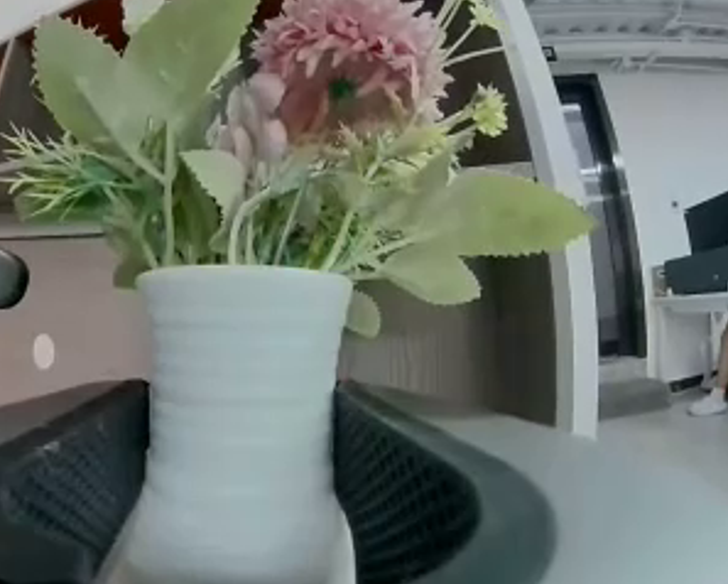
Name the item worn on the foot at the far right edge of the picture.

A white shoe

Estimate depth: the spot at pixel <153, 239>. Roughly is fine.

9 cm

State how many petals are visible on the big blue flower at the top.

The big flower is pink, not blue.

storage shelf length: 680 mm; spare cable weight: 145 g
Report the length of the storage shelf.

The storage shelf is 680 mm long.

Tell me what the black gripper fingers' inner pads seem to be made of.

Textured black rubber or plastic

